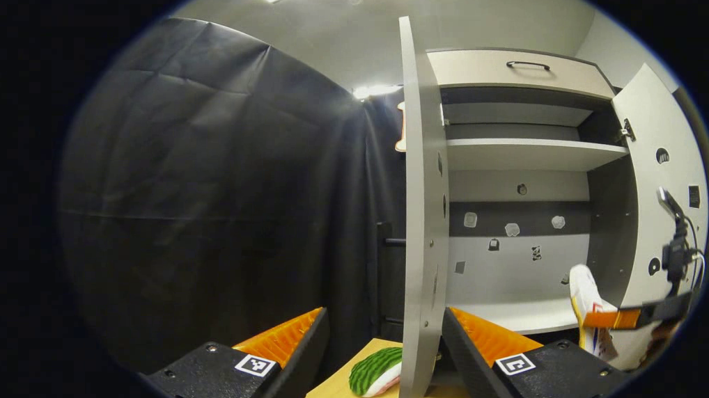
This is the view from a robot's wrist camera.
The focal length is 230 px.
Question: If you stretched a string from the surface at (232, 235) straight to the surface at (270, 196), how long would it be in centimeters?
Answer: 17.9cm

Question: The surface at (377, 110) and the surface at (270, 196): which of them is farther from the lens?
Answer: the surface at (377, 110)

Question: Give me the direct distance from the surface at (377, 110) to the surface at (372, 192). (in centimeters)
Answer: 49.5cm

Question: Determine the distance from the surface at (491, 203) to the surface at (393, 128). (in centimeters)
Answer: 66.0cm

Question: How far away does the surface at (281, 201) sit from the point where this was shot in centimeters?
Answer: 68.1cm

